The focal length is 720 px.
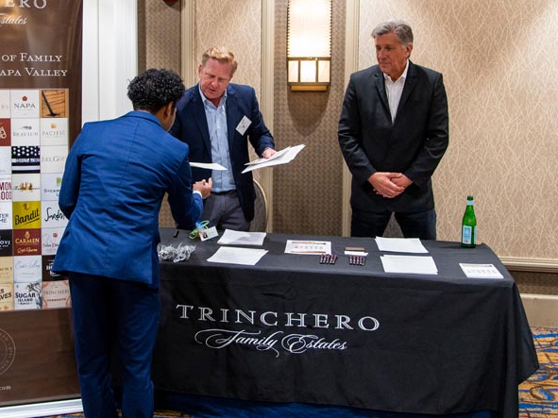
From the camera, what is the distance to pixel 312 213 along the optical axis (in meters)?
4.54

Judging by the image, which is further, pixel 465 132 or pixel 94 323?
pixel 465 132

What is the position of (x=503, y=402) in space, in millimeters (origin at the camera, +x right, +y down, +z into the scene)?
(840, 725, 2925)

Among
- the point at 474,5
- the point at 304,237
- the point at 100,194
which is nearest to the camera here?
the point at 100,194

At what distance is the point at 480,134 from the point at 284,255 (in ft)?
6.09

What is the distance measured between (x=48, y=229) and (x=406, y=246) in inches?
60.7

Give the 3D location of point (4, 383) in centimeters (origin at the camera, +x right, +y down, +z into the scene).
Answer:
(-117, 74, 304)

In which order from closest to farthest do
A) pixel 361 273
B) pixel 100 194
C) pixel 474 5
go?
pixel 100 194
pixel 361 273
pixel 474 5

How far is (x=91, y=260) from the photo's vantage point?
7.77 feet

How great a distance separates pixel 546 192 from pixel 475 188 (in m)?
0.40

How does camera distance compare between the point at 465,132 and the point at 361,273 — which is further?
the point at 465,132

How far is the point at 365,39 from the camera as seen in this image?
14.1 ft

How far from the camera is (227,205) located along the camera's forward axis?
3.62 metres

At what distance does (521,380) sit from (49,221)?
195 centimetres

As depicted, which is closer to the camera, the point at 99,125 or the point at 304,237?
the point at 99,125

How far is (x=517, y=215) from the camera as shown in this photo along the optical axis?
14.6 ft

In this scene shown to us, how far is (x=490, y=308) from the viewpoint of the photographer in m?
2.83

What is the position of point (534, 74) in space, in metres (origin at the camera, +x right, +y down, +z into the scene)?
(1.46, -0.79, 4.29)

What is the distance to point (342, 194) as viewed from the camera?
4.48 m

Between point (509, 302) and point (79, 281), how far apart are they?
5.16 feet

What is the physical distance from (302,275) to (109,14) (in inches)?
98.3

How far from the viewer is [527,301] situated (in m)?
4.49

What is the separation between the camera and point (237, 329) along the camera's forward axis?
2.94 meters
